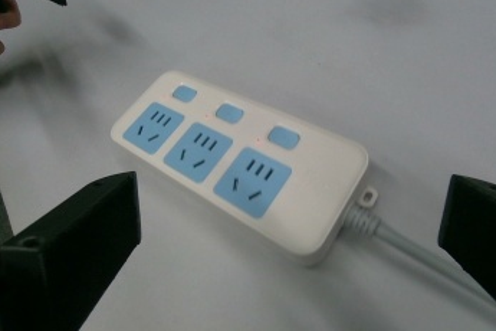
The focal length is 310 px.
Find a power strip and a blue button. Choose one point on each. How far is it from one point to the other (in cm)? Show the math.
Power strip: at (275, 169), depth ≈ 17.5 cm
Blue button: at (283, 137), depth ≈ 18.5 cm
Difference in the image plane ≈ 1.9 cm
Depth difference = 18.5 − 17.5 = 1.0 cm
Distance = √(difference in the image plane² + depth difference²) = √(1.9² + 1.0²) = 2.1 cm
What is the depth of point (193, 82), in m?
0.227
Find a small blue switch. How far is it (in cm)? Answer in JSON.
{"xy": [184, 94], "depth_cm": 22.1}
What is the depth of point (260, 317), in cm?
16.5
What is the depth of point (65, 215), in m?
0.069
